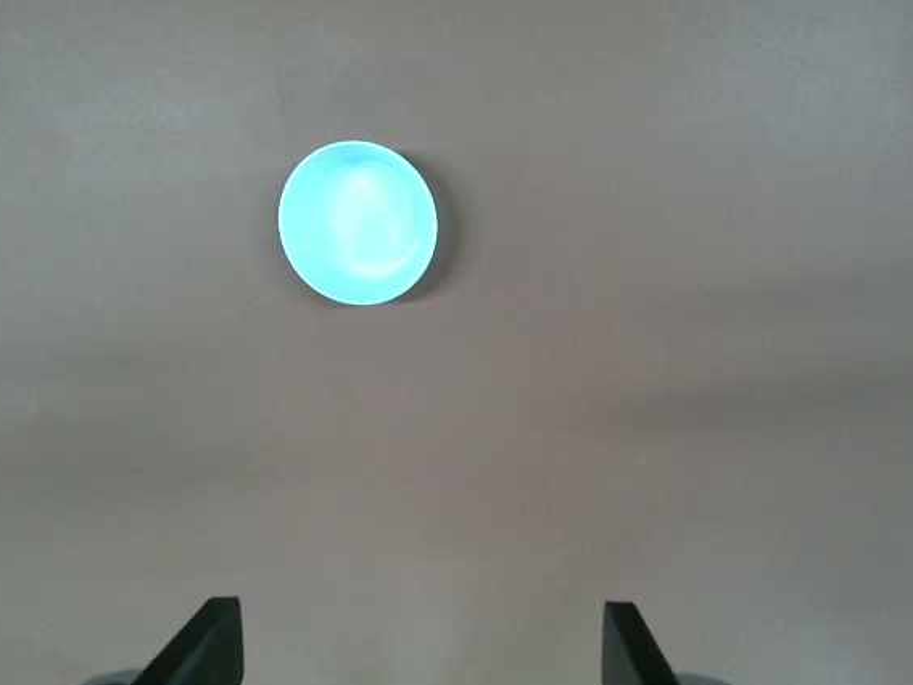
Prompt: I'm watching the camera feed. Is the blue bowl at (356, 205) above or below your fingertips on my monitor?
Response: above

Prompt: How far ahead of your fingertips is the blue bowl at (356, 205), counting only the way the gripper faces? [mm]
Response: 358

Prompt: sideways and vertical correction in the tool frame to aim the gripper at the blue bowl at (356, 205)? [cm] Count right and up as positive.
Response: (-8, 17)

